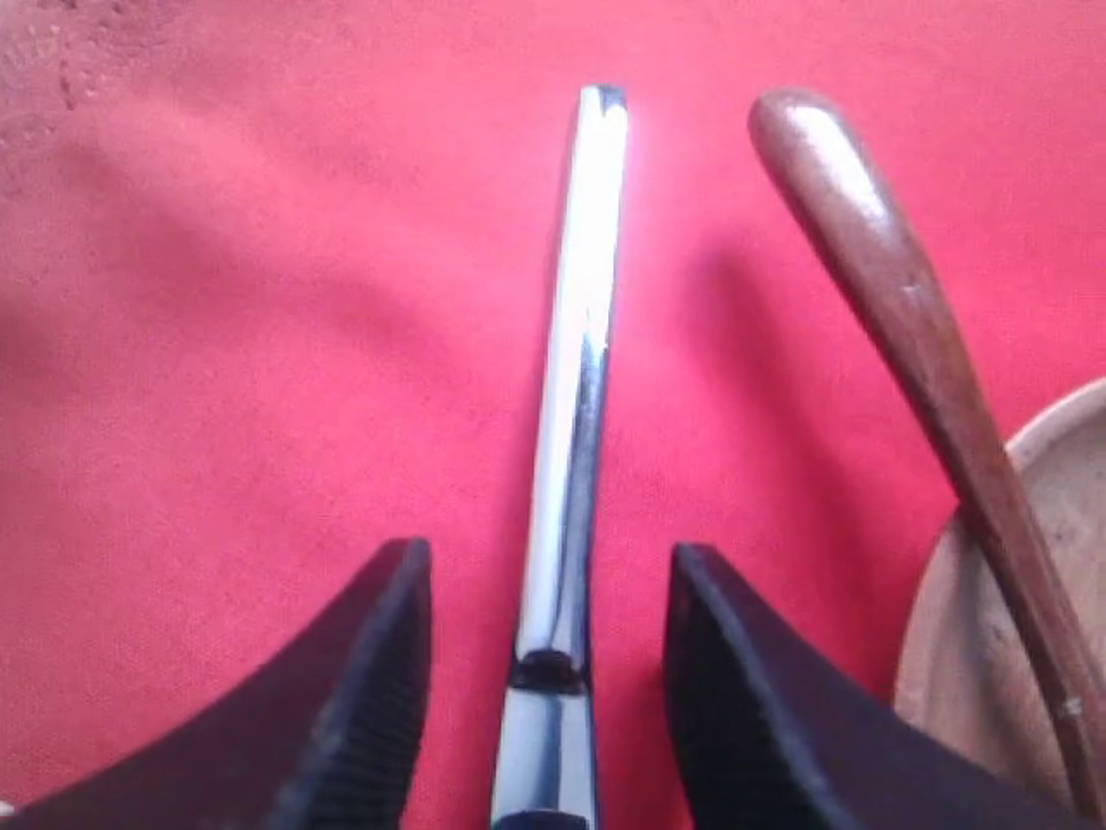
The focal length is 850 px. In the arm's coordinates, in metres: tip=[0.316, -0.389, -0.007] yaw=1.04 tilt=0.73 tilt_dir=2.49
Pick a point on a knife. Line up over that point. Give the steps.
Knife: at (584, 310)
Where the gripper would land: (558, 606)
Error right in the image: about 0.005 m
Error up in the image: about 0.048 m
Image right, in the arm's axes = (cos(yaw), sin(yaw)) = (cos(1.04), sin(1.04)) = (0.506, 0.862)
Image up, in the arm's axes = (-sin(yaw), cos(yaw)) = (-0.862, 0.506)
Move = error right * image right + error up * image up = 0.005 * (0.506, 0.862) + 0.048 * (-0.862, 0.506) = (-0.039, 0.029) m
New position = tip + move = (0.316, -0.389) + (-0.039, 0.029) = (0.277, -0.360) m
Distance to move = sqrt((-0.039)^2 + 0.029^2) = 0.049 m
Lined up before the move (within 0.02 m)? 0.049 >= 0.02, so no
